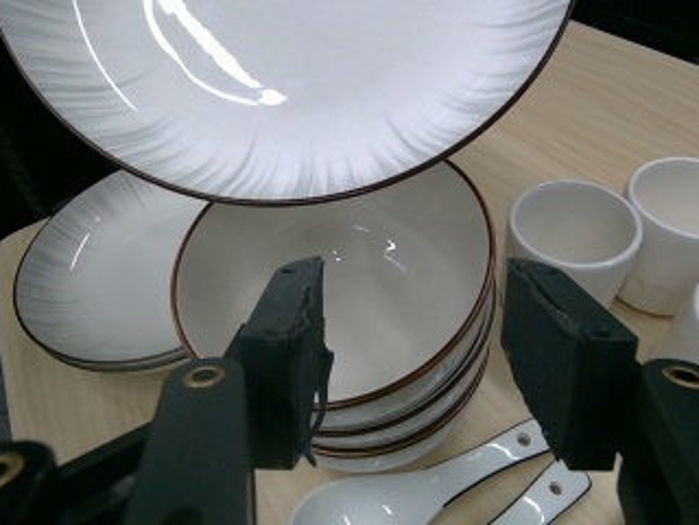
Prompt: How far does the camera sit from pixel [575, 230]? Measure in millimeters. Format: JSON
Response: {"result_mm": 261}

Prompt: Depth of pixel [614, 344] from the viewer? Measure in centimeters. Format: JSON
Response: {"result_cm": 6.3}

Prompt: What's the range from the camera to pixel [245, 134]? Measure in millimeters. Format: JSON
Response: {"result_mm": 158}

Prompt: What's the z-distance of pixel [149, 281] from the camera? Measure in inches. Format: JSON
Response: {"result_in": 12.6}

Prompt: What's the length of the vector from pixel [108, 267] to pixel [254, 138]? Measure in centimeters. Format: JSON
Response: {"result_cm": 22.2}

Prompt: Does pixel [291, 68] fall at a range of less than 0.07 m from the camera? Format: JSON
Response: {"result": false}

